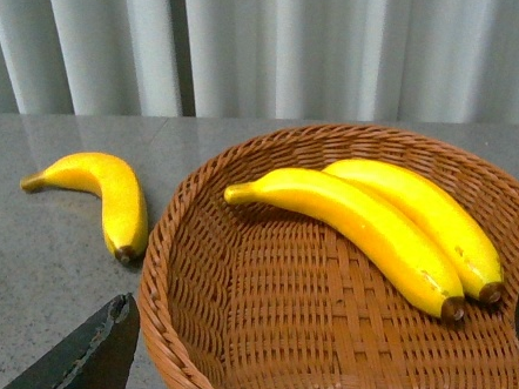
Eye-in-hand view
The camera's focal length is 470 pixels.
Suppose the yellow banana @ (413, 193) and a cup placed at the exact middle of the image trade positions. Which way does the cup travel, left or right? Return JSON.
Answer:
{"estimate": "right"}
To push the yellow banana away from the gripper, which side of it should your hand go on, left or right, as seen from the camera? Return JSON.
Answer:
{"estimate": "left"}
